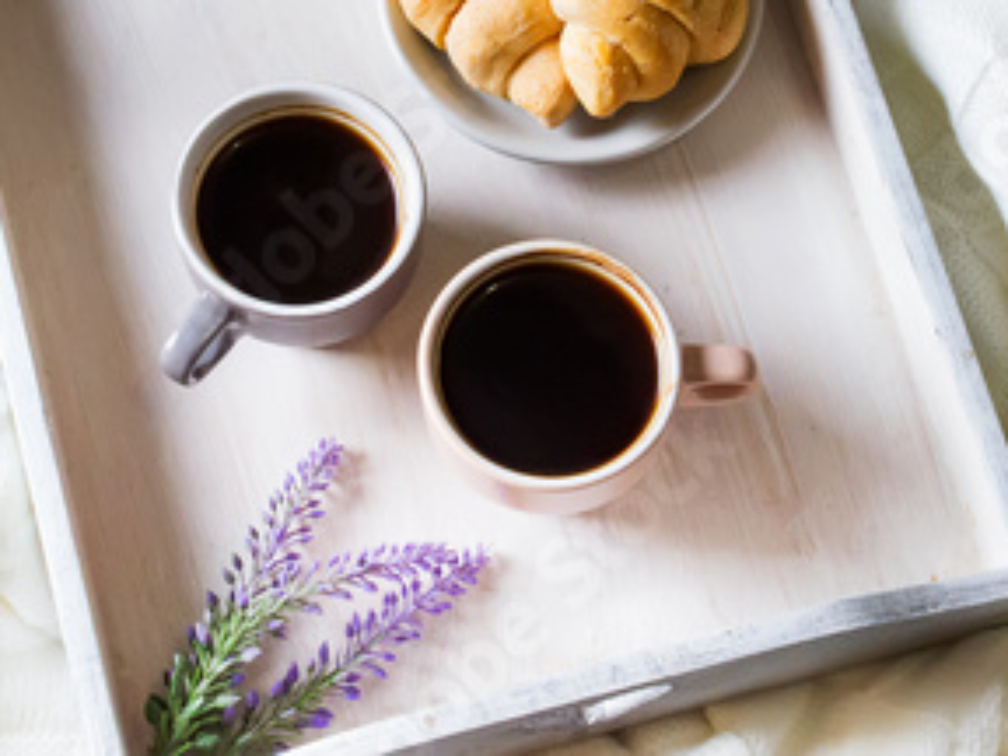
Q1. What distance is the lavender sprig @ (x=358, y=652) from the camera at, in millimeters? Return JSON.
A1. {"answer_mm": 1105}

Q2. For the log: distance between the white coffee cup @ (x=533, y=379) and the black coffee @ (x=547, y=369), in millimeters? Return JSON.
A2. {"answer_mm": 7}

Q3. Camera distance of the white ceramic plate, in millimeters? Return JSON.
A3. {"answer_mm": 1176}

